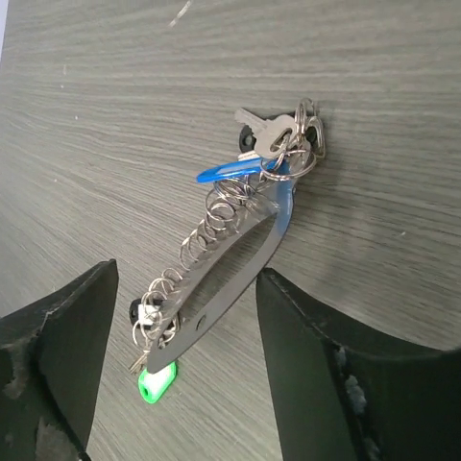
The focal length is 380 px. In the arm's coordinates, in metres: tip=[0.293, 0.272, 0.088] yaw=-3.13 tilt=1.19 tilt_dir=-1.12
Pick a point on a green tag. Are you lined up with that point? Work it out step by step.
Green tag: pixel (153, 384)
Spot straight below the gripper: (282, 276)
Gap right in the image ≈ -0.105 m
Gap up in the image ≈ -0.075 m
Image right, in the arm's axes = (cos(yaw), sin(yaw)) = (cos(-3.13), sin(-3.13)) = (-1.000, -0.012)
Image up, in the arm's axes = (-sin(yaw), cos(yaw)) = (0.012, -1.000)
Move = gap right · image right + gap up · image up = -0.105 · (-1.000, -0.012) + (-0.075) · (0.012, -1.000) = (0.104, 0.076) m
Target = tip + move = (0.293, 0.272) + (0.104, 0.076) = (0.397, 0.348) m
Distance to move = √(0.104² + 0.076²) = 0.129 m
Lined up (within 0.02 m)? 0.129 ≥ 0.02, so no
